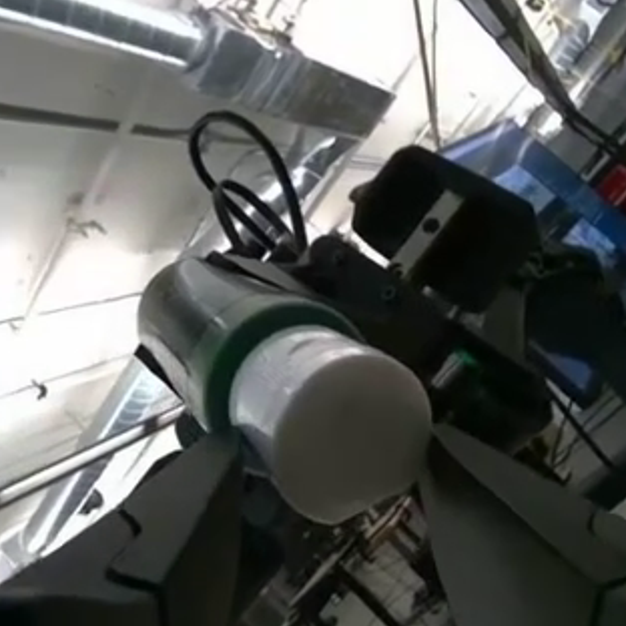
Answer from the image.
> Where along the depth axis is the white lid seen at (332,406), counting from the camera?
a) 5.9 cm
b) 9.9 cm
c) 16.5 cm
d) 27.5 cm
b
> Before the grasp: does the white lid seen at (332,406) fit within a 4 cm grip aperture?
a) No
b) Yes
b
